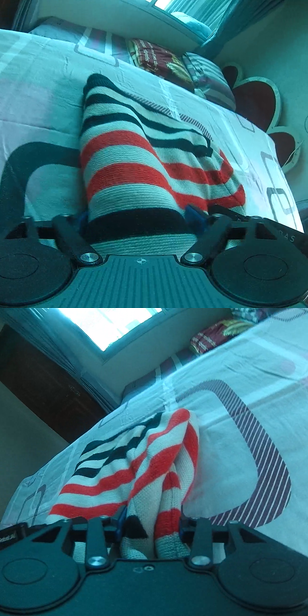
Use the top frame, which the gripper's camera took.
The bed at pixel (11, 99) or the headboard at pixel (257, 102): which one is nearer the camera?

bed

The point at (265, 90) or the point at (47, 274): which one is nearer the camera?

point at (47, 274)

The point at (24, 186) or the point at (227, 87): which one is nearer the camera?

point at (24, 186)

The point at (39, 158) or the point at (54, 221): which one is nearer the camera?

point at (54, 221)

